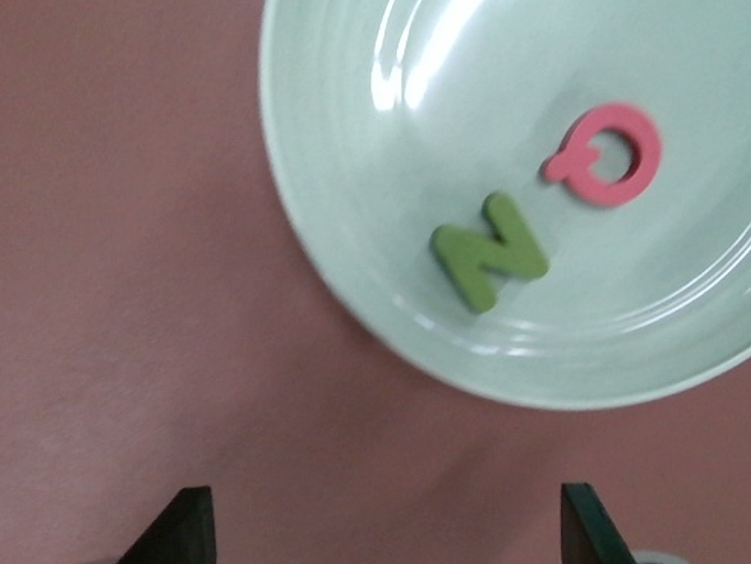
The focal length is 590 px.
Input: Horizontally in the frame, is the hand to the right or left of the plate @ (438,46)?
Output: left
Input: Image-space vertical direction of the plate @ (438,46) relative to the green letter: up or down?
Output: up
Input: Please indicate whether the green letter is to the right or left of the gripper jaws in the image.
Output: right
Input: Does moving the gripper forward 20 mm result in the fingertips stopping short of the plate @ (438,46)? Return a boolean.
Output: True
